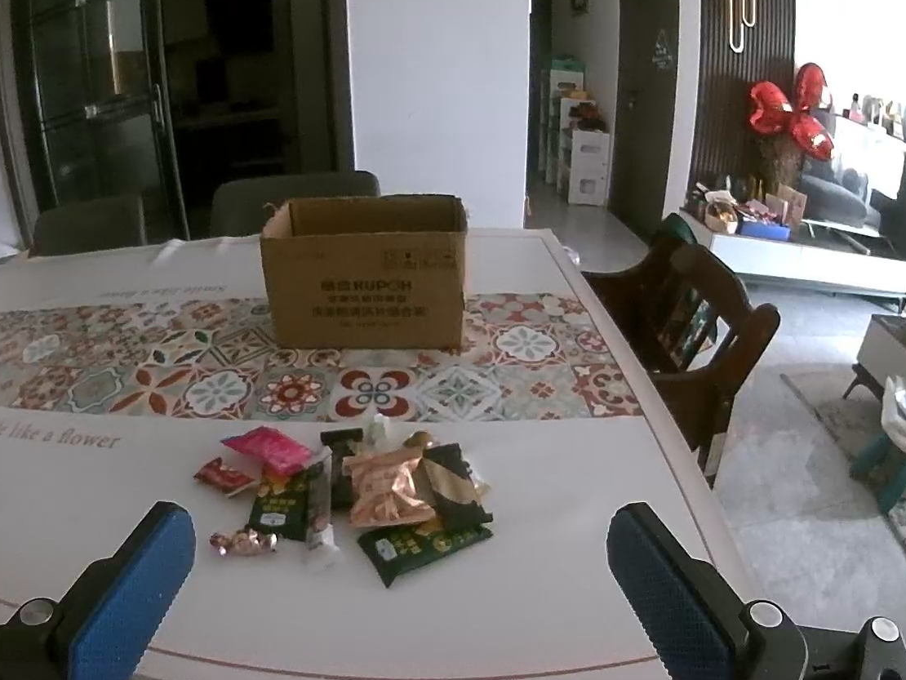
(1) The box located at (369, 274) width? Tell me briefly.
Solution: roughly 8.9 inches
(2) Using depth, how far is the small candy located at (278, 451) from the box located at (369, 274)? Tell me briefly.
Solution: I get 8.8 inches.
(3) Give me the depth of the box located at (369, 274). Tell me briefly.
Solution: 21.7 inches.
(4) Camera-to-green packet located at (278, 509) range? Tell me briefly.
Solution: 15.4 inches or so.
